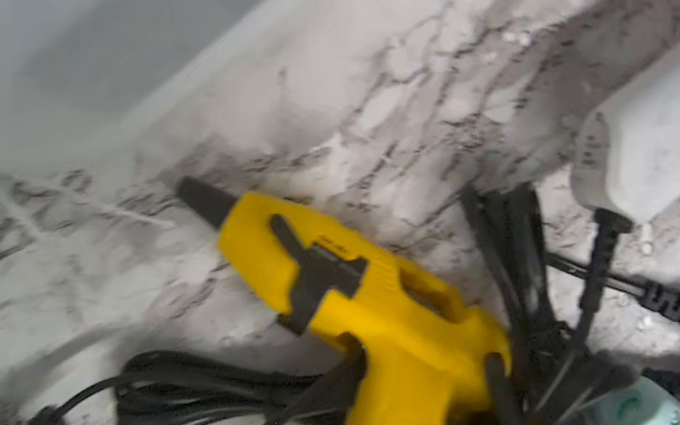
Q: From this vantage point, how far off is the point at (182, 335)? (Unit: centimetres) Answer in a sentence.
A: The depth of the point at (182, 335) is 21.4cm.
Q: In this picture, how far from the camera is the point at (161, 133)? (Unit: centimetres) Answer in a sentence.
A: From the lens, the point at (161, 133) is about 20.8cm away.
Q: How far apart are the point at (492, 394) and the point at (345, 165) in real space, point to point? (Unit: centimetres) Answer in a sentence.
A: Measured in 3D, the distance from the point at (492, 394) to the point at (345, 165) is 8.9cm.
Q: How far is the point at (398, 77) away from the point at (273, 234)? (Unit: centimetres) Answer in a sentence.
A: The direct distance between the point at (398, 77) and the point at (273, 234) works out to 7.1cm.
